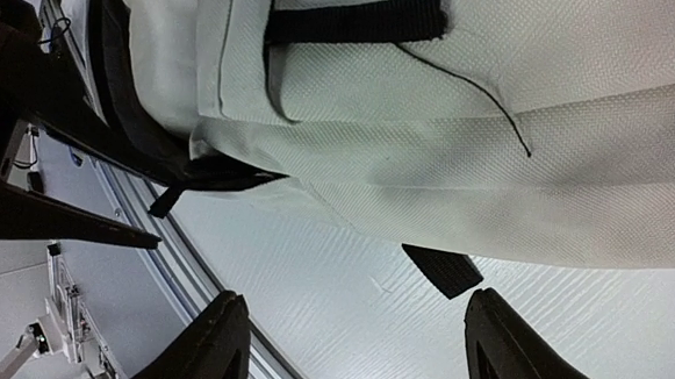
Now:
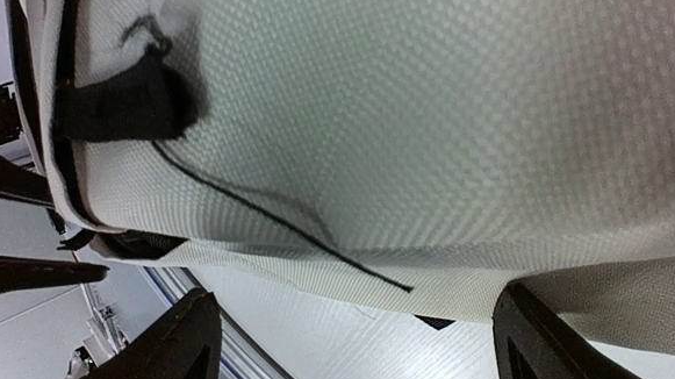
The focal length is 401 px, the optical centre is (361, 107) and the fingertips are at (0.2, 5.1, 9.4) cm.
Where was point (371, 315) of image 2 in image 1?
[387, 287]
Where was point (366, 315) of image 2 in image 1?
[381, 288]
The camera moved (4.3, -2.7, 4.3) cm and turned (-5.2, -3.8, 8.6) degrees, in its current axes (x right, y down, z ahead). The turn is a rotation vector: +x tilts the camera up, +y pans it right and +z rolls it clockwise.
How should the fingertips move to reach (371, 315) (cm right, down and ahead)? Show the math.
Match in image 1: (387, 287)
Lens distortion: large, but it has little effect on this depth
Without the rotation = (387, 287) rotated by (5.2, 3.8, -8.6) degrees = (436, 239)
Shift in y = 239 - 315 = -76 px
Pixels from centre = 239 - 107 = 132 px
Depth = (focal length × move down - pixels from centre × move ahead) / shift = (401 × (-2.7) - 132 × 4.3) / (-76) = (-1082.7 - 567.6) / (-76) = -1650.3 / (-76) = 21.7 cm
Right of the camera ≈ 0.6 cm
Down from the camera ≈ 12.4 cm
Offset = (right, down, depth) - fingertips = (0.6, 12.4, 21.7) - (0.2, 5.1, 9.4) = (0.4, 7.3, 12.3) cm
Would the fingertips close on that exact spot? no
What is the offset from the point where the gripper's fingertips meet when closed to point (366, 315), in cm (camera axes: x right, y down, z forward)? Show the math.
Match in image 1: (381, 288)
Lens distortion: large, but it has little effect on this depth
Without the rotation = (381, 288) rotated by (5.2, 3.8, -8.6) degrees = (430, 240)
Shift in y = 240 - 315 = -75 px
Pixels from centre = 240 - 107 = 133 px
Depth = (focal length × move down - pixels from centre × move ahead) / shift = (401 × (-2.7) - 133 × 4.3) / (-75) = (-1082.7 - 571.9) / (-75) = -1654.6 / (-75) = 22.1 cm
Right of the camera ≈ 0.3 cm
Down from the camera ≈ 12.6 cm
Offset = (right, down, depth) - fingertips = (0.3, 12.6, 22.1) - (0.2, 5.1, 9.4) = (0.1, 7.5, 12.7) cm
Would the fingertips close on that exact spot? no
